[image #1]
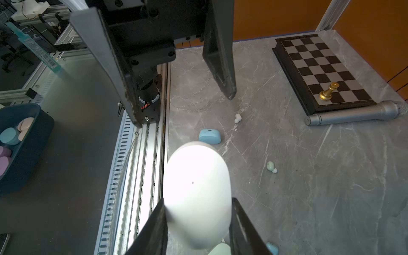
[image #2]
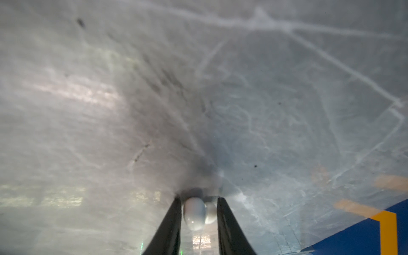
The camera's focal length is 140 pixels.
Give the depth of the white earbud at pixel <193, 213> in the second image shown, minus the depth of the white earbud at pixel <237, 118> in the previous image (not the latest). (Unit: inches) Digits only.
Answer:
-13.1
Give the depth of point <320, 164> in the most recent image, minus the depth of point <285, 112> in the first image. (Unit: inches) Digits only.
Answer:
-13.1
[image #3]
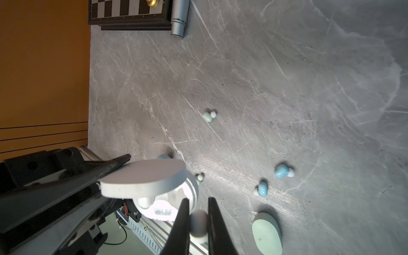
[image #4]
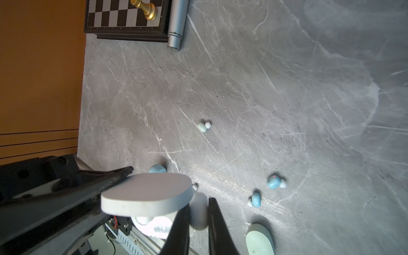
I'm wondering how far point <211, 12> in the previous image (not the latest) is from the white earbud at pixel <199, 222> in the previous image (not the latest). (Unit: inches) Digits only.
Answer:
12.4
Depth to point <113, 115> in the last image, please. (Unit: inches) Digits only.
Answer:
17.2
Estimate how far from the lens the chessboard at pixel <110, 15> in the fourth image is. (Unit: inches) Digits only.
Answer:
14.4
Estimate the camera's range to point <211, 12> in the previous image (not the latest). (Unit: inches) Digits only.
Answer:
10.7
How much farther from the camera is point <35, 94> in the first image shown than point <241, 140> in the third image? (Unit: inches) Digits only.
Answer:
11.0
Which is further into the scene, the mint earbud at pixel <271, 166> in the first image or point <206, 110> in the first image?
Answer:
point <206, 110> in the first image
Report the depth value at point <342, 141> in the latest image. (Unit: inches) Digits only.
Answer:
7.8
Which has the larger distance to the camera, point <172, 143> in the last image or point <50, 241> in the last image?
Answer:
point <172, 143> in the last image
